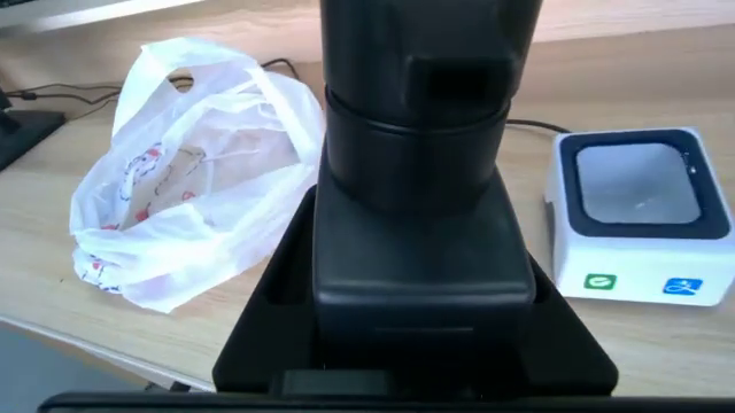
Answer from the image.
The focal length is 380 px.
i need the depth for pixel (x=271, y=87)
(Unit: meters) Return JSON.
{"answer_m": 0.459}
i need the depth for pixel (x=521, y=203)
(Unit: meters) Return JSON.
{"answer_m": 0.342}
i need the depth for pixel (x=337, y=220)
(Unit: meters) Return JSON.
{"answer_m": 0.074}
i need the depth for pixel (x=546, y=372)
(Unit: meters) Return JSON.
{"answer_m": 0.067}
